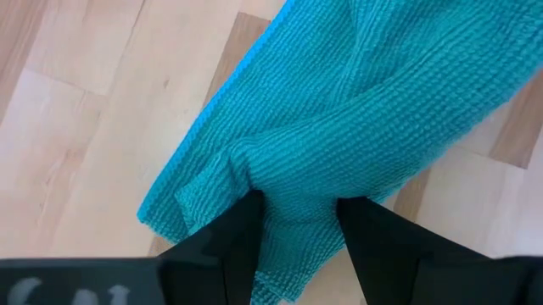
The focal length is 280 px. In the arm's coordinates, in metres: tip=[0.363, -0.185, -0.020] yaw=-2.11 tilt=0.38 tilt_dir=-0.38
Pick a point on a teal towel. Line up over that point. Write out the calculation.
Teal towel: pixel (293, 181)
Going straight down, the gripper lands at: (299, 203)
Offset right in the picture: about -0.003 m
Offset up in the picture: about 0.010 m
Picture right, in the arm's axes = (cos(yaw), sin(yaw)) = (cos(-2.11), sin(-2.11)) = (-0.513, -0.858)
Picture up, in the arm's axes = (-sin(yaw), cos(yaw)) = (0.858, -0.513)
Move = offset right * picture right + offset up * picture up = -0.003 * (-0.513, -0.858) + 0.010 * (0.858, -0.513) = (0.010, -0.003) m
Goal = tip + move = (0.363, -0.185) + (0.010, -0.003) = (0.373, -0.188) m
Length of the move = sqrt(0.010^2 + (-0.003)^2) = 0.010 m
Lined up to begin with (within 0.02 m)? 0.010 < 0.02, so yes
